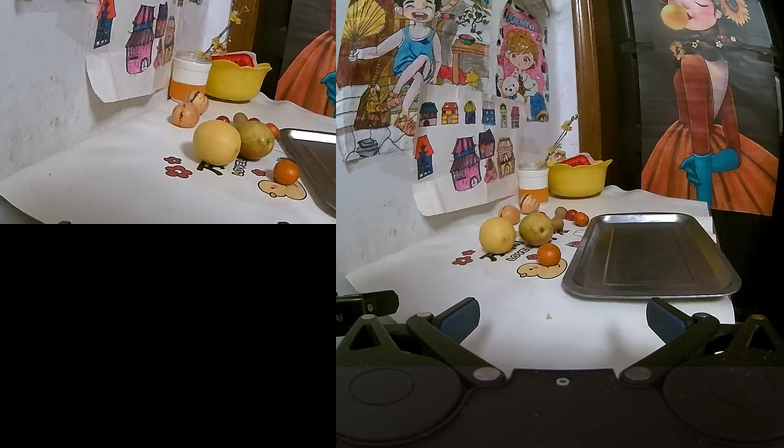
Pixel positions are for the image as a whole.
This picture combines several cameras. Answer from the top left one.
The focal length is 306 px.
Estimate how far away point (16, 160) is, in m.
0.281
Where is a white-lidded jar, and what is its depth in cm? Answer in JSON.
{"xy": [189, 75], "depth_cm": 63.0}
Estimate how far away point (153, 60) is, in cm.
51.6
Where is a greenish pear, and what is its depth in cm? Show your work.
Pixel: (256, 139)
Opposite edges: (252, 119), (258, 159)
Apparent span = √((258 - 252)² + (159 - 119)²) = 40 px
Actual span ≈ 5.5 cm
Distance from the camera = focal length × actual span / apparent span = 306 × 5.5 / 40 = 42.1 cm
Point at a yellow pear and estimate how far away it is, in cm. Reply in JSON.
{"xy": [216, 141], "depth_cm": 35.6}
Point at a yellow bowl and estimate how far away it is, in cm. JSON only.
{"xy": [235, 81], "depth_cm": 68.4}
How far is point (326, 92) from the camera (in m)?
1.009
